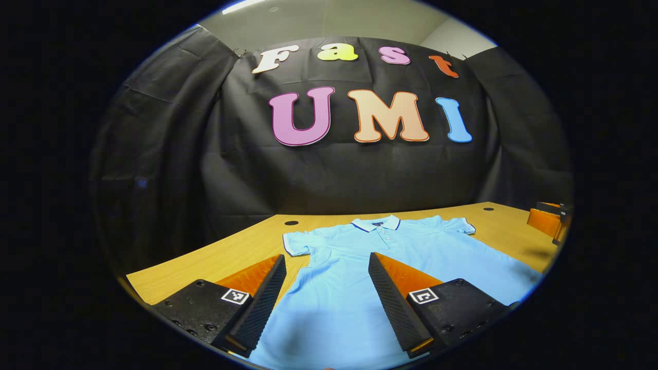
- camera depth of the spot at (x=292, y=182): 28 in
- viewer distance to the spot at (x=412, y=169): 24 in
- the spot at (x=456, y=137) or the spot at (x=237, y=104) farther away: the spot at (x=237, y=104)
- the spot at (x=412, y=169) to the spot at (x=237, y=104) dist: 37 in
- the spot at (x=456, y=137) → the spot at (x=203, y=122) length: 51 in
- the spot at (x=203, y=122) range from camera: 26 in
